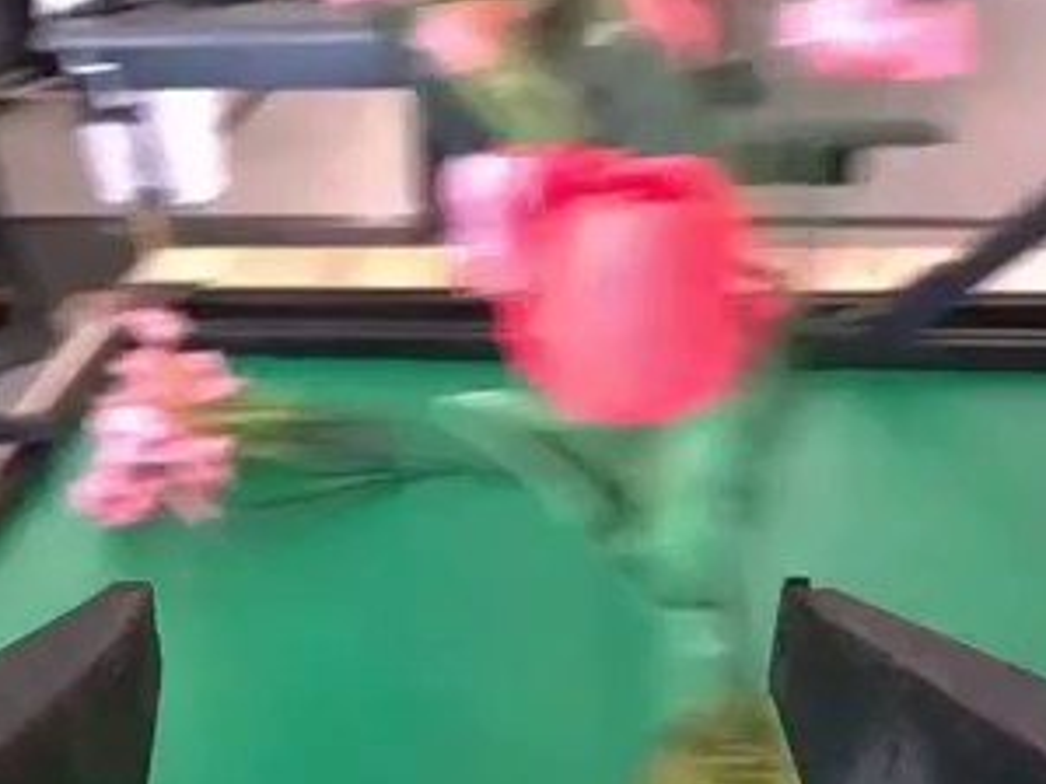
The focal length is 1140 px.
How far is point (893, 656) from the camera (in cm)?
8.7
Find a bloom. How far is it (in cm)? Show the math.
Pixel: (634, 316)
Edge pixels: (593, 147), (661, 422)
Span in pixels = sqrt((661 - 593)^2 + (422 - 147)^2) = 283 px
Physical span: about 4.3 cm
Depth = focal length * physical span / span in pixels = 1140 * 4.3 / 283 = 17.3 cm
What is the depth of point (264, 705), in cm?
50.3
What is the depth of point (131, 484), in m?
0.623
